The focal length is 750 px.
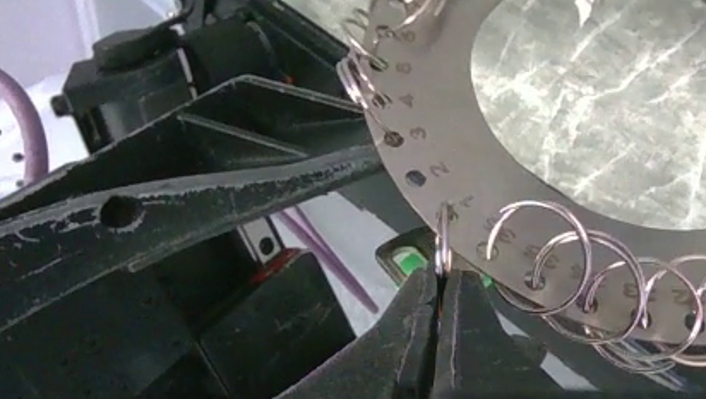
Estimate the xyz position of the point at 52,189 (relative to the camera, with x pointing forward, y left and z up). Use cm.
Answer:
(18.9, 7.0, 0.3)

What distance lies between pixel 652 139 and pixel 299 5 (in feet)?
0.897

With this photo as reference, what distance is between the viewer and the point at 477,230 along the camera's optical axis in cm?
15.6

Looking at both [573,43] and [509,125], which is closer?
[573,43]

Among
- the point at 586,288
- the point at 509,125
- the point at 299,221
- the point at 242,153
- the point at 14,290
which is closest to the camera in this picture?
the point at 586,288

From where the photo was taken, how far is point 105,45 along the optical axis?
0.475 meters

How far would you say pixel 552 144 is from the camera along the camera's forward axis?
0.406 metres

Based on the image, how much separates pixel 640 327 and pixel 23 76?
77.5 centimetres

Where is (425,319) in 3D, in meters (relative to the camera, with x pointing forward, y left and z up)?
(0.109, -0.011, -0.017)

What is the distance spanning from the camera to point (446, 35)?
186mm

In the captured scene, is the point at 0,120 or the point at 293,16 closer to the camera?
the point at 0,120

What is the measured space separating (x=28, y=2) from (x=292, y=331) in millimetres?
632

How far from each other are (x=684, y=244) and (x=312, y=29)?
0.398 meters

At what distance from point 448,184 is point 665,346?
58mm

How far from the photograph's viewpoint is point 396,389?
3.24 inches

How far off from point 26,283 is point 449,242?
0.311ft

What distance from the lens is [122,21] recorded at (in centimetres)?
73.4

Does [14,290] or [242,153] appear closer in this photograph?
[14,290]

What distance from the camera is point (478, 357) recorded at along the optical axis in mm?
91

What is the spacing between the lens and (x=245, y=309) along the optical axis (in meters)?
0.232

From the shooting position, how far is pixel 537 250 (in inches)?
6.02

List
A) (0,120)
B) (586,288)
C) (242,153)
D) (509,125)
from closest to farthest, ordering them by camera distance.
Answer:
1. (586,288)
2. (242,153)
3. (509,125)
4. (0,120)

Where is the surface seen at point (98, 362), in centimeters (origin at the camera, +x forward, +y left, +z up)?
(20.2, 6.3, -4.1)
